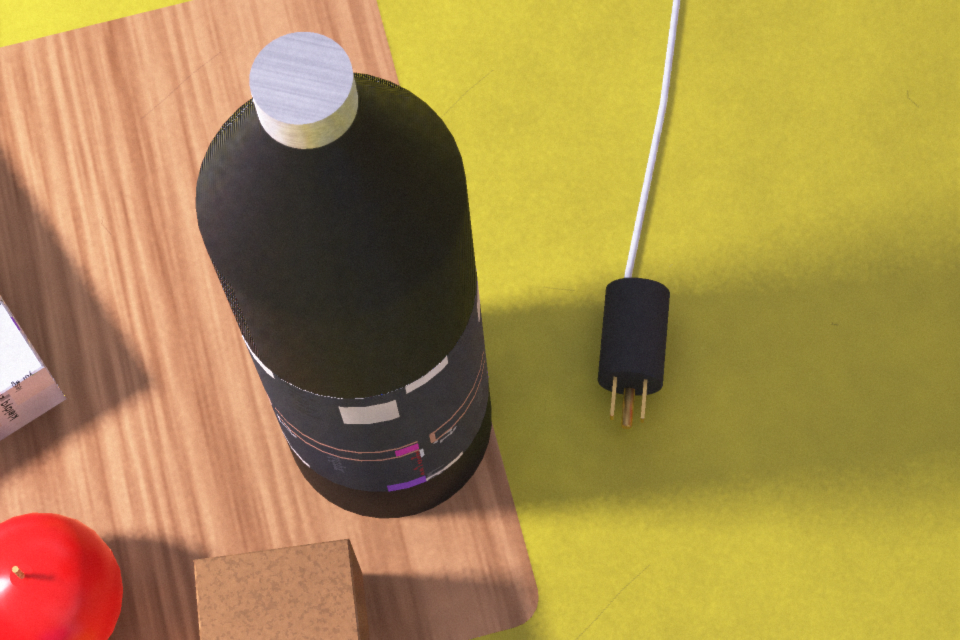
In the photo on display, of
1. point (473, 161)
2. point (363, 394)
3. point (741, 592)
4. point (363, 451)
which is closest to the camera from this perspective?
point (363, 394)

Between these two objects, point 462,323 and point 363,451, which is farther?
point 363,451

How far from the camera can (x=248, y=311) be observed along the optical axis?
0.673 metres

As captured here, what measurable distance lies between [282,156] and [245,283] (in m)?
0.058

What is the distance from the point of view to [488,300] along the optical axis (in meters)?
0.901

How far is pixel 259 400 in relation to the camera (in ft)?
2.914

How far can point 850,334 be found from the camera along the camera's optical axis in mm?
888

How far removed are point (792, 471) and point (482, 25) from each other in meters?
0.252

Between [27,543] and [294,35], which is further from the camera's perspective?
[27,543]

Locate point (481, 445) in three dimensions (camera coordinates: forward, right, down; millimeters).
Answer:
(858, 1, 52)

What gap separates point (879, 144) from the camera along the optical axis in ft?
3.020

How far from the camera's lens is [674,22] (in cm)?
94.3

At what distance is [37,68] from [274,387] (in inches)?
11.00

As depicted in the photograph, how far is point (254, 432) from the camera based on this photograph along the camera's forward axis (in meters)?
0.883

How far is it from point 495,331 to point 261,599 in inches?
6.64

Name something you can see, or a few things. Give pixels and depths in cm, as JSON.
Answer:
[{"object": "bottle", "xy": [352, 277], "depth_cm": 64.0}]

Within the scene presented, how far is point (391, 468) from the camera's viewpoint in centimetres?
80.2

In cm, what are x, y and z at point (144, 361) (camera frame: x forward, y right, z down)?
(89.7, -14.6, 1.8)
